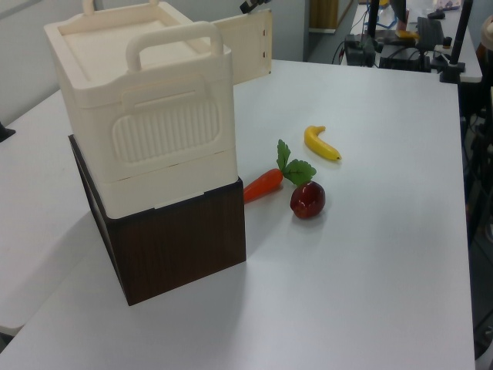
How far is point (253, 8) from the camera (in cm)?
107.3
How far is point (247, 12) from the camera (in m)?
1.08
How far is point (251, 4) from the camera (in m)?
1.05
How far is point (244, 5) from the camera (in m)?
1.06
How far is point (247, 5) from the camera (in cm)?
106.1
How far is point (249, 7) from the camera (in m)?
1.06
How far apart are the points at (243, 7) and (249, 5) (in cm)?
1.6
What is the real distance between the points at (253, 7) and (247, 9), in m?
0.01
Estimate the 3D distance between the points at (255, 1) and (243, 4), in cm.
4.2
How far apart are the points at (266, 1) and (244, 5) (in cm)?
5.1
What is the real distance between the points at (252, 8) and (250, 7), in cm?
0.4
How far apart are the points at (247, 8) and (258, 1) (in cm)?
3.1
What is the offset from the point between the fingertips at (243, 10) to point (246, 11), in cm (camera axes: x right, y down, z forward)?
0.5, 0.7, -0.9
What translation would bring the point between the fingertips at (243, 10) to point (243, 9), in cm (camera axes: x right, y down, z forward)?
-0.2, 0.3, -1.3
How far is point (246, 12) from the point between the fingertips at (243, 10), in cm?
1.3
